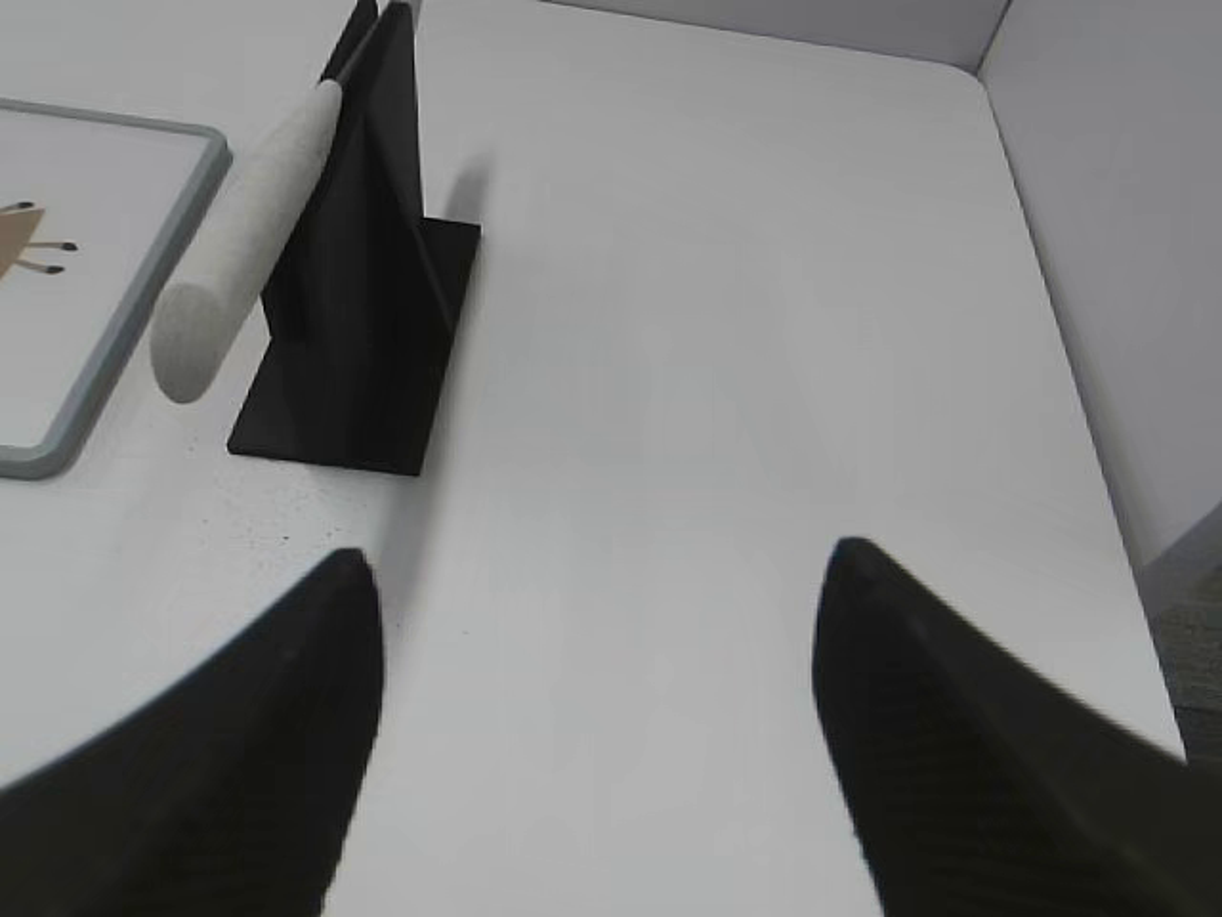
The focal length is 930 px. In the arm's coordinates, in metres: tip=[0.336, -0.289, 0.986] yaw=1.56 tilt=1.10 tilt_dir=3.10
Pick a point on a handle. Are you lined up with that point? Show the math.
Handle: pixel (241, 249)
Going straight down, the gripper lands: below the image
Gap right in the image ≈ -0.094 m
Gap up in the image ≈ 0.145 m
Image right, in the arm's axes = (cos(yaw), sin(yaw)) = (cos(1.56), sin(1.56)) = (0.011, 1.000)
Image up, in the arm's axes = (-sin(yaw), cos(yaw)) = (-1.000, 0.011)
Move = gap right * image right + gap up * image up = -0.094 * (0.011, 1.000) + 0.145 * (-1.000, 0.011) = (-0.146, -0.092) m
Goal = tip + move = (0.336, -0.289) + (-0.146, -0.092) = (0.190, -0.381) m
Distance to move = sqrt((-0.146)^2 + (-0.092)^2) = 0.173 m
Lined up (within 0.02 m)? 0.173 >= 0.02, so no
